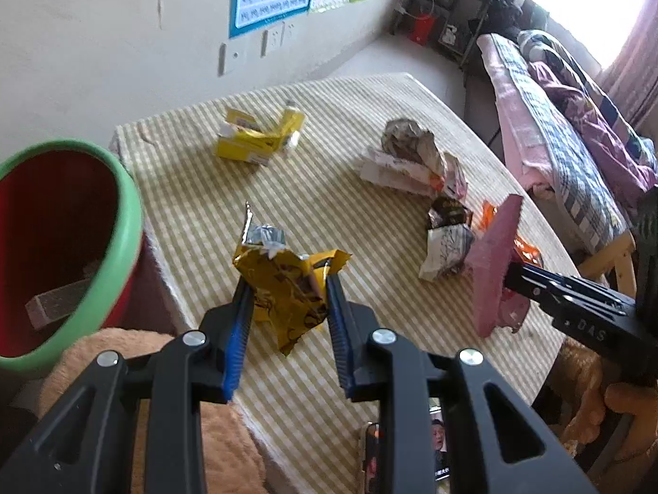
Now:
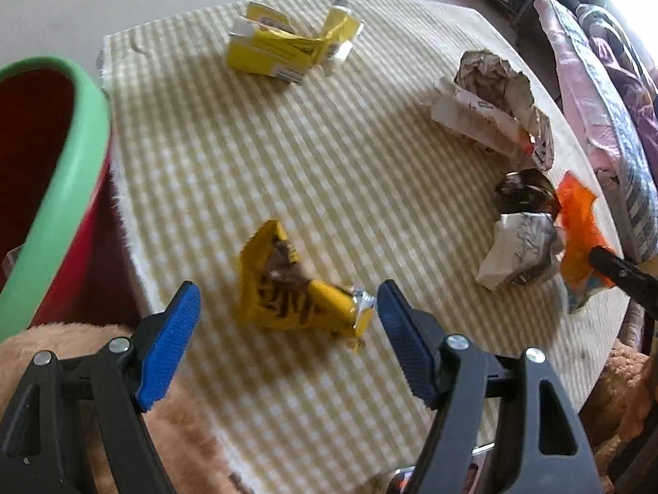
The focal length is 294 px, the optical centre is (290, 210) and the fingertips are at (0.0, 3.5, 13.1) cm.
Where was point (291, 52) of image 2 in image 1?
[259, 144]
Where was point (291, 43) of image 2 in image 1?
[259, 139]
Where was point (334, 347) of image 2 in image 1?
[305, 331]
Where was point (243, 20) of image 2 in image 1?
[225, 124]
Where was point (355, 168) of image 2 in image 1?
[308, 220]
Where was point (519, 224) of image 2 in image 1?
[442, 236]
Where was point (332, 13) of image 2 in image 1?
[285, 113]
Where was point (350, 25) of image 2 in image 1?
[298, 119]
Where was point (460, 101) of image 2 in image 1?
[379, 163]
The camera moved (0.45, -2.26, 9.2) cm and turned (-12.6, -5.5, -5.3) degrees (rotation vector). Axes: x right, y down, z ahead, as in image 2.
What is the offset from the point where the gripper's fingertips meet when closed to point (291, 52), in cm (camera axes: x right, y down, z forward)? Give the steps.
Same point in image 1: (259, 144)
Lens distortion: too large to triangulate
Estimated depth ≈ 17.3 cm
Right of the camera ≈ 0.1 cm
Down from the camera ≈ -10.3 cm
Offset = (right, down, depth) - fingertips = (0.1, -10.3, 17.3) - (0.0, 3.5, 13.1) = (0.1, -13.8, 4.2) cm
Would closing now pinch that exact spot? no
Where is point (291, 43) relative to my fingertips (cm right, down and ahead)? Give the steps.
Same point in image 1: (259, 139)
Lens distortion: too large to triangulate
Estimated depth ≈ 16.5 cm
Right of the camera ≈ 0.1 cm
Down from the camera ≈ -10.6 cm
Offset = (right, down, depth) - fingertips = (0.1, -10.6, 16.5) - (0.0, 3.5, 13.1) = (0.1, -14.1, 3.4) cm
Would closing now pinch that exact spot? no
